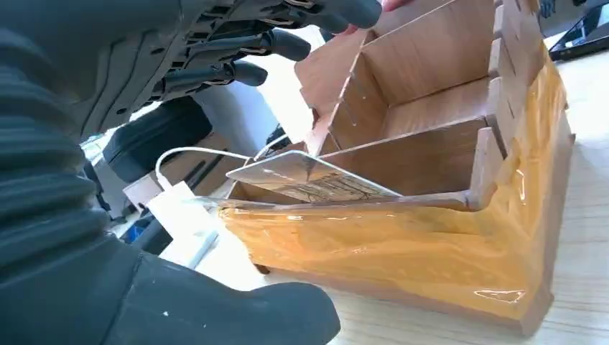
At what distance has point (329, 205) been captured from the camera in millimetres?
150

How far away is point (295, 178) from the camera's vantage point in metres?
0.12

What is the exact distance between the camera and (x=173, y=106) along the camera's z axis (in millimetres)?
708

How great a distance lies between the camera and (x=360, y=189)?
0.12 meters

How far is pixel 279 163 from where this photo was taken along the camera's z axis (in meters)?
0.10

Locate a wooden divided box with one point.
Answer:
[431,151]

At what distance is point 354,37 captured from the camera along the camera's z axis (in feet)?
0.83

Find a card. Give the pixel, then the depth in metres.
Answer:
(309, 180), 0.120 metres
